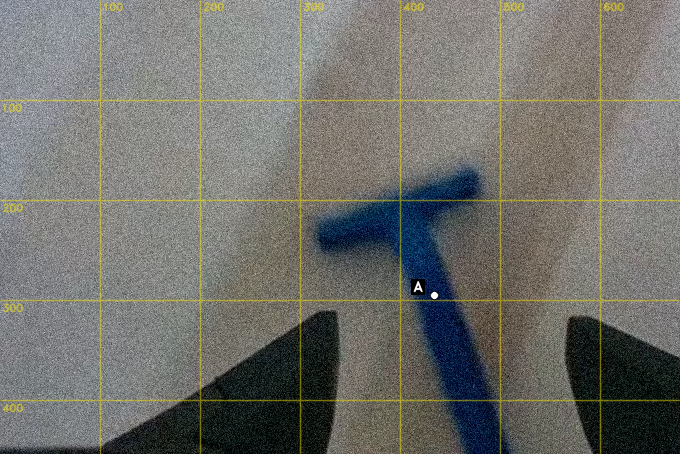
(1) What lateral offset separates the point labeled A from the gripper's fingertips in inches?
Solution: 0.1 inches left.
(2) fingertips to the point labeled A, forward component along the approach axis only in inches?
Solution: 1.2 inches.
